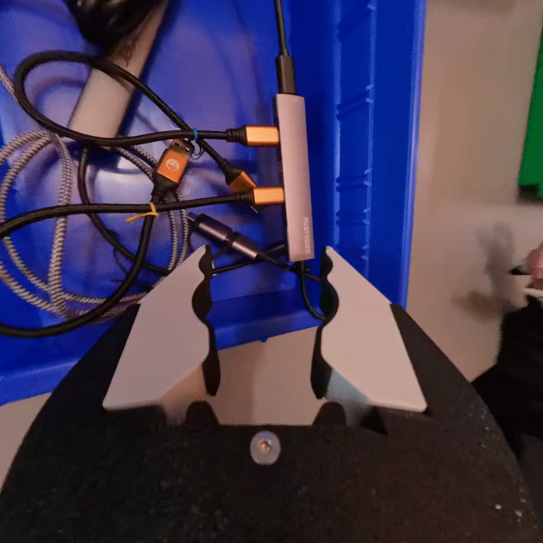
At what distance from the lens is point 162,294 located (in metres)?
0.10

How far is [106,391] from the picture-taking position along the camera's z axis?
6.3 centimetres

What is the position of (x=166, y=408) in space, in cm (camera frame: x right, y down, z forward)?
(-2.6, 3.4, 6.1)

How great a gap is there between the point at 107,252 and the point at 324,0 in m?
0.22

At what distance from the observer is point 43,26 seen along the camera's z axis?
13.8 cm

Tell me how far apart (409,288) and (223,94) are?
286 mm

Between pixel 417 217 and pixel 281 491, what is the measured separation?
1.076 feet

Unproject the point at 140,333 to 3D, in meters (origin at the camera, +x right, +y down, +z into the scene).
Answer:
(-0.042, 0.020, 0.079)

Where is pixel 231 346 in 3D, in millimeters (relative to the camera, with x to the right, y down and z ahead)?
(-27, 49, 162)

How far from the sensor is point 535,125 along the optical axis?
37.3 centimetres

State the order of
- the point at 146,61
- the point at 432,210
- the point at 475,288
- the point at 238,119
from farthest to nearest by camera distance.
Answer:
1. the point at 475,288
2. the point at 432,210
3. the point at 238,119
4. the point at 146,61

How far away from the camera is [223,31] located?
0.18 m

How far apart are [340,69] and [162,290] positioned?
0.18 m

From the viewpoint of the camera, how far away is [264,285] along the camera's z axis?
222 millimetres

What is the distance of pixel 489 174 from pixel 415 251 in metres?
0.18

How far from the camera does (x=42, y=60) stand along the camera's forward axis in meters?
0.13

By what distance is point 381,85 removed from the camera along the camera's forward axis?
145mm

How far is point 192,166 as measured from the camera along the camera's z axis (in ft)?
0.60

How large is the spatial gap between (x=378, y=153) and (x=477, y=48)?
1.010ft

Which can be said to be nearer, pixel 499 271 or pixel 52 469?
pixel 52 469

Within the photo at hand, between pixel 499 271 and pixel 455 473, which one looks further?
pixel 499 271

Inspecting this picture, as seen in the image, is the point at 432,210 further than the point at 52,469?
Yes

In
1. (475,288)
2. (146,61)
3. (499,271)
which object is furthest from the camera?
(499,271)
